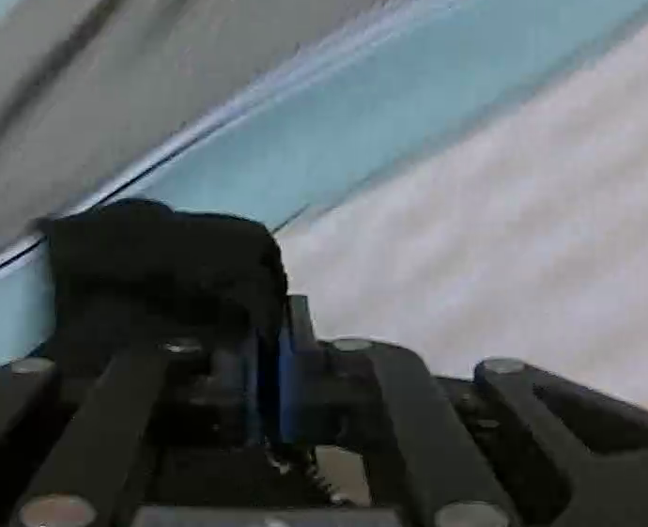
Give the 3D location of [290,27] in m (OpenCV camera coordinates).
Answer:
(-0.017, -0.128, 0.365)

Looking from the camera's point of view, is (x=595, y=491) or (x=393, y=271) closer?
(x=595, y=491)

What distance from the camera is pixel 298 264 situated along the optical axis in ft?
0.908

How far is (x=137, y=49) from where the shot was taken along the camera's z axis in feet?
1.323

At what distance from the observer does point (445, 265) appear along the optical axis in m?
0.238

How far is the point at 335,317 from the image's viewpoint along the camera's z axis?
24.9 cm

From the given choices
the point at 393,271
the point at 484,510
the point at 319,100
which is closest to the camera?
the point at 484,510

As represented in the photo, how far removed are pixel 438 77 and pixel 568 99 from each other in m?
0.071

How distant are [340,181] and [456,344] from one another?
0.107 m

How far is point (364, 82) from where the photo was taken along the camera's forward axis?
0.331 m

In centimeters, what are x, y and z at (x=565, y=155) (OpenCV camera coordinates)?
(8.7, -3.6, 23.9)

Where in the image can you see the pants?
(167, 257)

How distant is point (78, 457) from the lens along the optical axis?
6.8 centimetres

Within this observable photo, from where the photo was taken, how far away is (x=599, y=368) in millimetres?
184

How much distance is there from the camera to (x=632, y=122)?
0.229 metres

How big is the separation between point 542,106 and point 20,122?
1.109 feet

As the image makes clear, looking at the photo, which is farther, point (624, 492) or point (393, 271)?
point (393, 271)
